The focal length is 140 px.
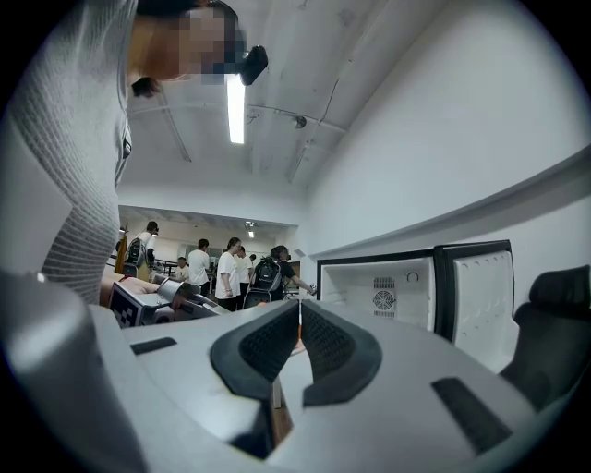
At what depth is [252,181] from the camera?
8.871 feet

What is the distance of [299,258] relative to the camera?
2.897 meters

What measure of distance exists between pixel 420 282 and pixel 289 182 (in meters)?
2.900

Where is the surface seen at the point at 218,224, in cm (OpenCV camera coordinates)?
(-258.8, -29.6, 418.6)

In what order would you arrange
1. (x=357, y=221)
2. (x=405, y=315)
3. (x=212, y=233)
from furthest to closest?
(x=212, y=233)
(x=357, y=221)
(x=405, y=315)

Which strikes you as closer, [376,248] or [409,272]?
[409,272]

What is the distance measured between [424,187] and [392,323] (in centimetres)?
113.1

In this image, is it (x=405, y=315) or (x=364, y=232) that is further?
(x=364, y=232)

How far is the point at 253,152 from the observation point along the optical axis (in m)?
2.236

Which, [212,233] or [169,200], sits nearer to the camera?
[169,200]

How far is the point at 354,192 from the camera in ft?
4.998

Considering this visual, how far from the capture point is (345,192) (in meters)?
1.683

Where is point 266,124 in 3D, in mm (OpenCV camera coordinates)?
(-464, -1603, 1726)

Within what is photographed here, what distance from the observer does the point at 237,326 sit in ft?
0.207

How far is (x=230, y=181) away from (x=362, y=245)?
2.625m

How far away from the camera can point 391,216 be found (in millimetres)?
1030

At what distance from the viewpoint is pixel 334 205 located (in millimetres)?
1915

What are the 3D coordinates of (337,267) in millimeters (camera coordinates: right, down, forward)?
(148, 128, 503)

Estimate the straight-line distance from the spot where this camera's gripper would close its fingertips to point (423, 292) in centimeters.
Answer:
59.6

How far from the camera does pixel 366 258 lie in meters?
0.424

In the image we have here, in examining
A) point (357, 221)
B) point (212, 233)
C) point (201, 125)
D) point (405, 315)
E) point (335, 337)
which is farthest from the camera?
point (212, 233)

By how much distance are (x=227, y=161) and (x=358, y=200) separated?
2.616m

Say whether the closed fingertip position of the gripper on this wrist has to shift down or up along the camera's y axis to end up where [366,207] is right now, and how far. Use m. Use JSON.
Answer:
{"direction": "up", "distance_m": 0.315}

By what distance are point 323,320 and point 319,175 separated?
2697 mm

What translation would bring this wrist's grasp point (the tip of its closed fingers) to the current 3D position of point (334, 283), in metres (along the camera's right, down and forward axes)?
(0.166, 0.164, 0.469)

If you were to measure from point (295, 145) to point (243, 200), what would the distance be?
139.9 cm

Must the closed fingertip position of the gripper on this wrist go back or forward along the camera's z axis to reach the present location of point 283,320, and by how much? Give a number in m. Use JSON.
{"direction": "back", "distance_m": 0.022}
